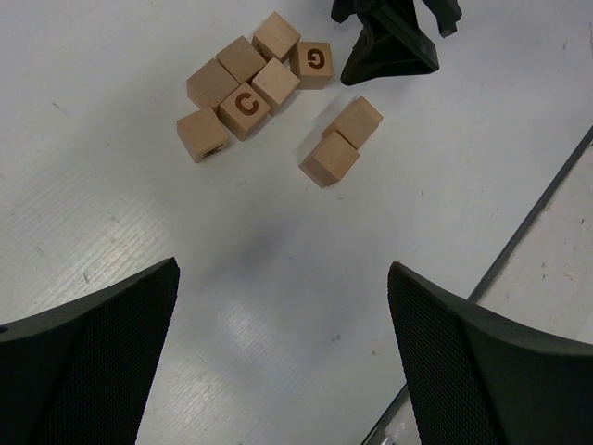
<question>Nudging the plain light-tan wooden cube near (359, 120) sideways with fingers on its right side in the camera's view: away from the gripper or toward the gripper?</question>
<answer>Toward the gripper</answer>
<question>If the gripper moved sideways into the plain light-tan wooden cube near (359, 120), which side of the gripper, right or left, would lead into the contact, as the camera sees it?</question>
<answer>Right</answer>
